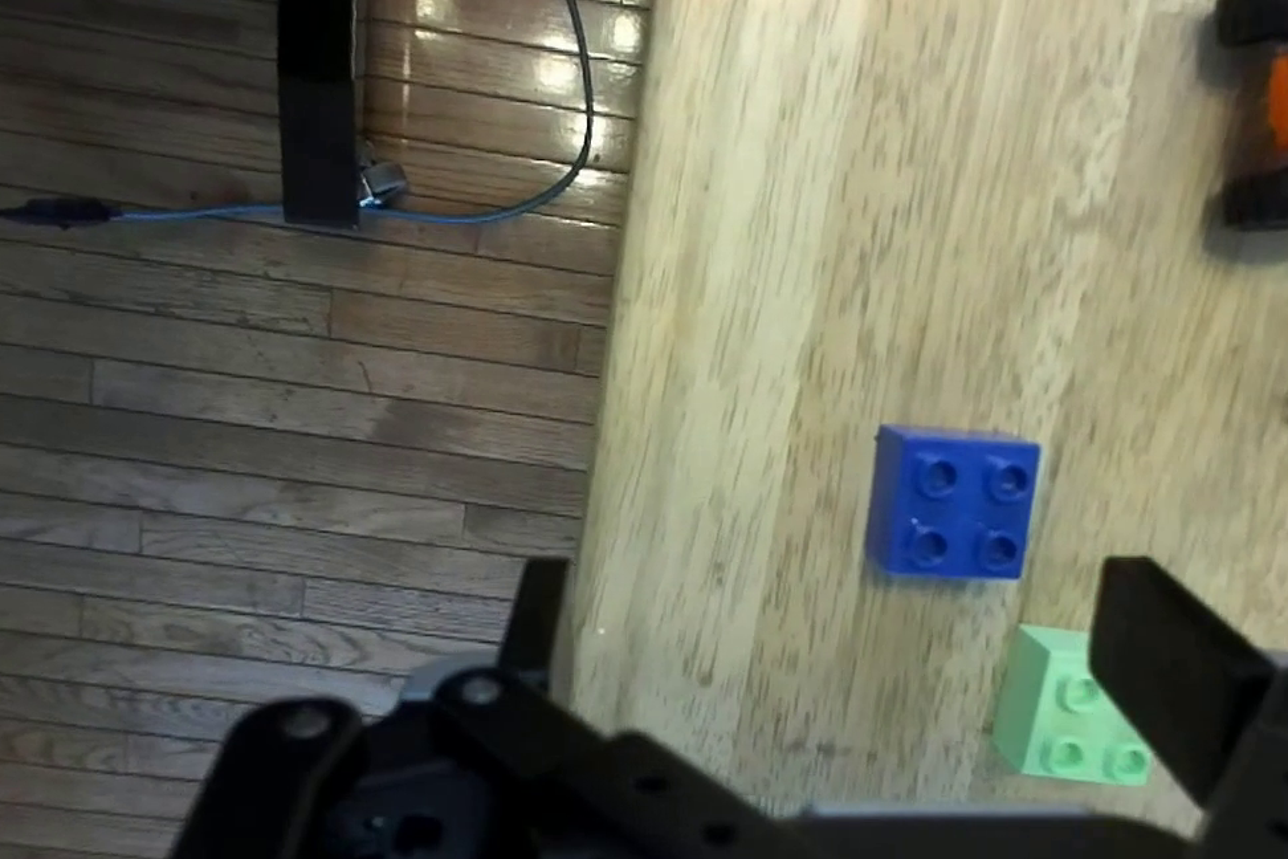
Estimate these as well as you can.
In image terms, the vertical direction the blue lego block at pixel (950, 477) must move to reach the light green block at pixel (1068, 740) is down.
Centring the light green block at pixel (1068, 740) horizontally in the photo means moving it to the left.
